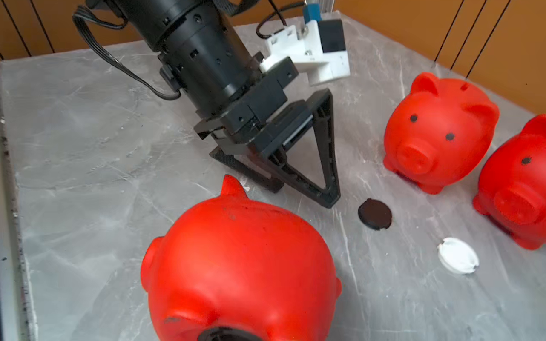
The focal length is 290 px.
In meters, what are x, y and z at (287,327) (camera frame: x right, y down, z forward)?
(0.005, 0.049, 0.091)

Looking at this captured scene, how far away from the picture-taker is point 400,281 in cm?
24.7

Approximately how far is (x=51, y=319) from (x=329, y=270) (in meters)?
0.215

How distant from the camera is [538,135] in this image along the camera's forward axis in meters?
0.253

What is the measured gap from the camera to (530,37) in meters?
0.479

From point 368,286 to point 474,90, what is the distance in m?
0.210

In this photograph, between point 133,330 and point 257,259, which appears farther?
point 133,330

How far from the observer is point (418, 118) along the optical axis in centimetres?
28.4

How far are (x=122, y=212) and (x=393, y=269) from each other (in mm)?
261

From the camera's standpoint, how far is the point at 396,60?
58.9cm

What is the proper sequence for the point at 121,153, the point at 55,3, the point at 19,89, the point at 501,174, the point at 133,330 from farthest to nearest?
the point at 55,3 > the point at 19,89 > the point at 121,153 > the point at 501,174 > the point at 133,330

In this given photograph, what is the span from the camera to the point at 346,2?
76.1 cm

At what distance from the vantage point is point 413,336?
0.214 metres

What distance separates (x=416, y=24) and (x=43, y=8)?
0.692 meters

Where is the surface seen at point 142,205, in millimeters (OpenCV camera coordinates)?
(-129, 34, 286)

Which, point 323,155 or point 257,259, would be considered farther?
point 323,155

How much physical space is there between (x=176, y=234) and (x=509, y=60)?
0.635m

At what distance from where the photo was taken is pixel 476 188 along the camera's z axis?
34.1 centimetres

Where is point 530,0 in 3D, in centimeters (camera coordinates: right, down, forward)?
(41.2, -25.1, 46.9)

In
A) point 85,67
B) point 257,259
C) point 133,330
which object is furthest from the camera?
point 85,67

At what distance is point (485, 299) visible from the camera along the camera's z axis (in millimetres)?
240

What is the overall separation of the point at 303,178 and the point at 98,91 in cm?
36.4

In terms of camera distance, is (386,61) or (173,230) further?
(386,61)
